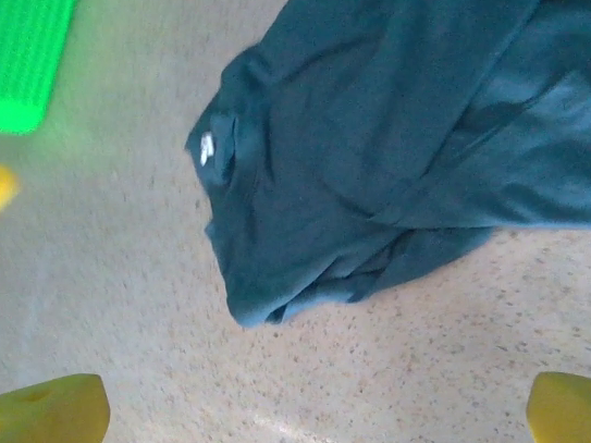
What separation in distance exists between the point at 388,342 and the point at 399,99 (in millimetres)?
157

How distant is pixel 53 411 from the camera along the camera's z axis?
7.8 cm

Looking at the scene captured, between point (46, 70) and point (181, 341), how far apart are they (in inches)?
13.91

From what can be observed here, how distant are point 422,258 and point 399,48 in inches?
5.23

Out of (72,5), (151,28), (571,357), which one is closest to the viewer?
(571,357)

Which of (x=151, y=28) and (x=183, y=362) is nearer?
(x=183, y=362)

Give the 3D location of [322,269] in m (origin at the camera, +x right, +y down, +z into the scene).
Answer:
(0.018, 0.031, 0.277)

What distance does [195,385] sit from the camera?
1.167 feet

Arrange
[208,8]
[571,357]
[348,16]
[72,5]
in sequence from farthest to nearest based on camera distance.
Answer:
[72,5]
[208,8]
[348,16]
[571,357]

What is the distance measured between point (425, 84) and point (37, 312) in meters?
0.469

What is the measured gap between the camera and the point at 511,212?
244mm

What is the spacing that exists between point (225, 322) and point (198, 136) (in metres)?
0.155

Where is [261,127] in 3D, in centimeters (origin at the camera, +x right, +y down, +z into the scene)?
(-2.5, -7.1, 32.7)

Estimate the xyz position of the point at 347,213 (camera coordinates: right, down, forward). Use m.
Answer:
(0.035, -0.005, 0.281)

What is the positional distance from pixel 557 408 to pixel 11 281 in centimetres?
58.5

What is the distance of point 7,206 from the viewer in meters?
0.540

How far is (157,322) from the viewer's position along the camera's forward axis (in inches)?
15.23

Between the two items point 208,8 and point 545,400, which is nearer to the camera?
point 545,400

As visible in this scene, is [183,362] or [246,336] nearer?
[246,336]

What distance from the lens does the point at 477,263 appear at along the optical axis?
0.258 metres

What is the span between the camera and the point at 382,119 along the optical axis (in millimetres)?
272

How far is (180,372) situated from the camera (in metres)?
0.366

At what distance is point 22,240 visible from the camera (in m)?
0.514
